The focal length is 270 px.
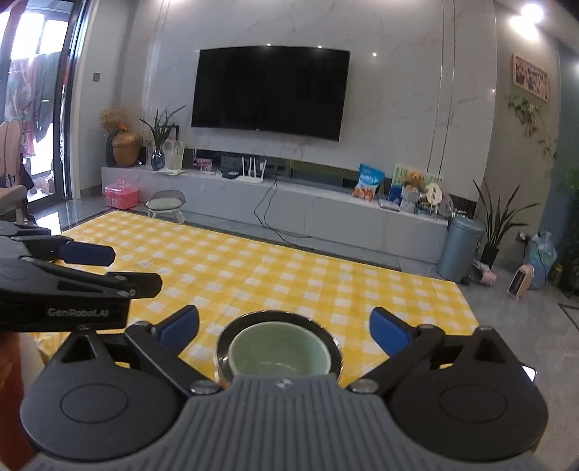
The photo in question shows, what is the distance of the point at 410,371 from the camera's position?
64 millimetres

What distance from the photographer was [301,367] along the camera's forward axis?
0.857 feet

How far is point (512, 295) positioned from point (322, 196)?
1.584 meters

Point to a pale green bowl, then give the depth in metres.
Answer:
[279, 353], 0.271 metres

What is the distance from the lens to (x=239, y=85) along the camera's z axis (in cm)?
181.2

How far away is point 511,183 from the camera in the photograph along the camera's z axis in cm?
159.0

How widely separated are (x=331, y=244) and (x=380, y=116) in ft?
3.304

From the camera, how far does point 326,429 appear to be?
0.141ft

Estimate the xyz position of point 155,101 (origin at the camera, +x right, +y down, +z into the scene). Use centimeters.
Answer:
(-124.2, -135.6, 211.0)

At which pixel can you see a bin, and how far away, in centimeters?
[460,246], 147.4 centimeters

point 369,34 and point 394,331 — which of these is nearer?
point 394,331

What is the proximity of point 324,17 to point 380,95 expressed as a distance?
30.72 inches

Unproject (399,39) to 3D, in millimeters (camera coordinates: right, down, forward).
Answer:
(845, -1513, 1450)

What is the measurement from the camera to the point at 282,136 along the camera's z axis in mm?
1977

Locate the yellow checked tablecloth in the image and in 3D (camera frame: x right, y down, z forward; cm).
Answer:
(290, 275), at (1.0, 7.2, 61.4)

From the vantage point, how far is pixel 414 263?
1.736 metres

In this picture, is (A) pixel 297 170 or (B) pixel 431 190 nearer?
(B) pixel 431 190

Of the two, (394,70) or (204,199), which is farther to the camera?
(204,199)

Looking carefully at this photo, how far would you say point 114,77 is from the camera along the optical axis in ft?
6.837

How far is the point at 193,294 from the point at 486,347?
50.2 cm
